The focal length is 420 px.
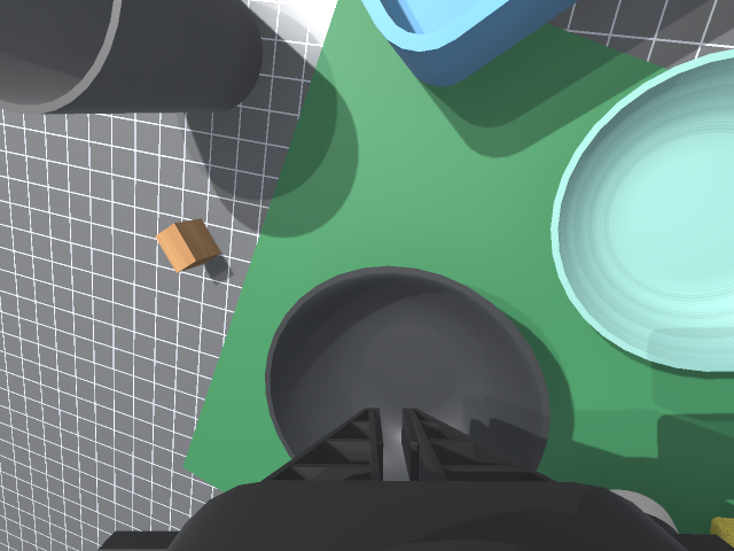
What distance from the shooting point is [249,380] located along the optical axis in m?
0.286

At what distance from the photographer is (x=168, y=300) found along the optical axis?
290 mm

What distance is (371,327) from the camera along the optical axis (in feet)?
0.812

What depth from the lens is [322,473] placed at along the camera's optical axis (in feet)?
0.317

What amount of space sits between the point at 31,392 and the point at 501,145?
40.6 centimetres

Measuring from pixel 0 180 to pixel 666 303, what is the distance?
428mm

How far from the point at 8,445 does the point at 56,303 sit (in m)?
0.165

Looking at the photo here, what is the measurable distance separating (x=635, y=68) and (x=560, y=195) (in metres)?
0.068

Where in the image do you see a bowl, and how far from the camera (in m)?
[405, 364], 0.248 m

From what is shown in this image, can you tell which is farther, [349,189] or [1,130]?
[1,130]

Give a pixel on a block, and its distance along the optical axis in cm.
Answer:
(187, 245), 24.6 cm

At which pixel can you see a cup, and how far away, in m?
(132, 59), 0.146 m

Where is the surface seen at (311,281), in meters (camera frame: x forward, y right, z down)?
(0.256, -0.034, 0.004)

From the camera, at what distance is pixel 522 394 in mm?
209

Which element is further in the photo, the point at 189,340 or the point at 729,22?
the point at 189,340

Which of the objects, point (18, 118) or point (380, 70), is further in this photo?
point (18, 118)

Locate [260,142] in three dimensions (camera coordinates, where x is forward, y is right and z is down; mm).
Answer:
(245, -62, -77)

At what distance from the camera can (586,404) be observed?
0.751 feet

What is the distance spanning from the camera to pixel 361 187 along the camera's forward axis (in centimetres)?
23.4

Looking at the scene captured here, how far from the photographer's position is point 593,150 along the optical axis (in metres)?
0.182
